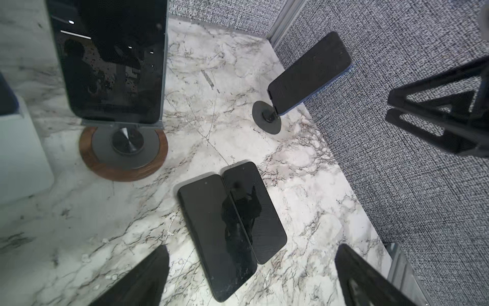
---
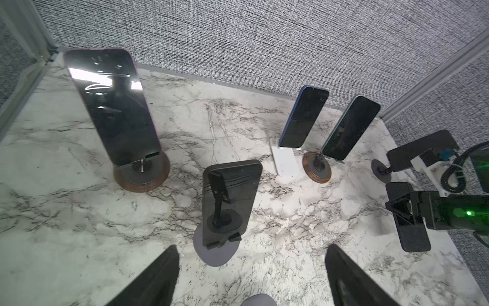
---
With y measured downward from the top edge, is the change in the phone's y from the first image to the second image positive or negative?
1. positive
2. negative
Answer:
2.
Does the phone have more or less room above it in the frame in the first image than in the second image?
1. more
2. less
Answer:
1.
